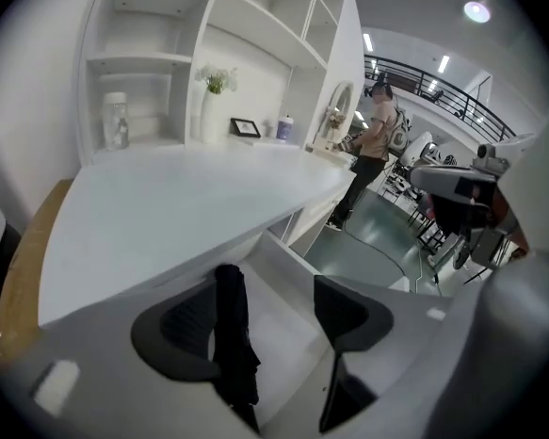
Depth reading at the umbrella at (x=234, y=333)?
About 0.208 m.
Depth reading at point (x=299, y=273)?
About 0.311 m.
Depth reading at point (x=182, y=136)?
About 0.336 m.
Depth reading at point (x=358, y=179)?
About 1.287 m.
Depth reading at point (x=336, y=267)?
About 1.253 m.
Depth reading at point (x=201, y=315)?
About 0.069 m.
Work out how far point (x=311, y=297) is from the camera's viewpoint.
About 0.308 m.
Guess how far point (x=249, y=176) is from the lens.
About 0.287 m.
